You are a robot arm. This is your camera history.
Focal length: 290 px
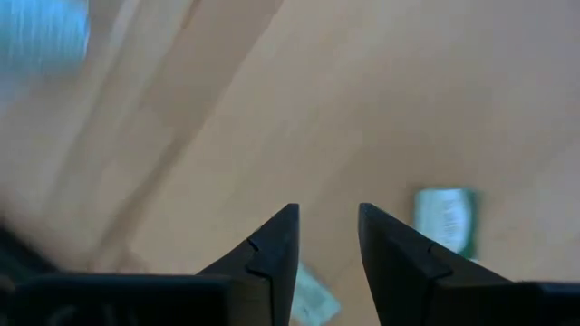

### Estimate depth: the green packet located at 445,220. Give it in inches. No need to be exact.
7 inches.

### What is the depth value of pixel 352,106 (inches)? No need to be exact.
7 inches.

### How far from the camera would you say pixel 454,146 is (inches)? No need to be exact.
7 inches.

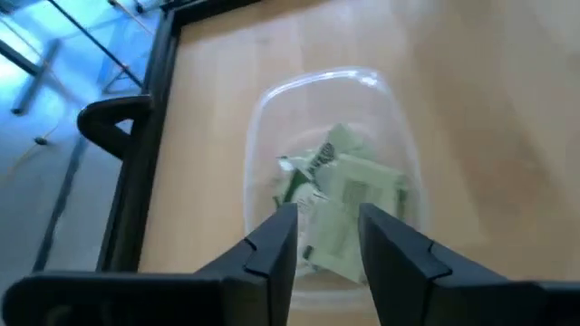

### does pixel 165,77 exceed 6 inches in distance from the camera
Yes.

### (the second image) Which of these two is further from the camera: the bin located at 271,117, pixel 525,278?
The bin located at 271,117.

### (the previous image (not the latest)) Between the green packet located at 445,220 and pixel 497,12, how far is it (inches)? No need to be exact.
5 inches.

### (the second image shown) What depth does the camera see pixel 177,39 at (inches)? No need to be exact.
14 inches.

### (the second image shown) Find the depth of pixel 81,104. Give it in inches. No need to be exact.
67 inches.

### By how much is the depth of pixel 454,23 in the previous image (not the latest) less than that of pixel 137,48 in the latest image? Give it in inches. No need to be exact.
61 inches.

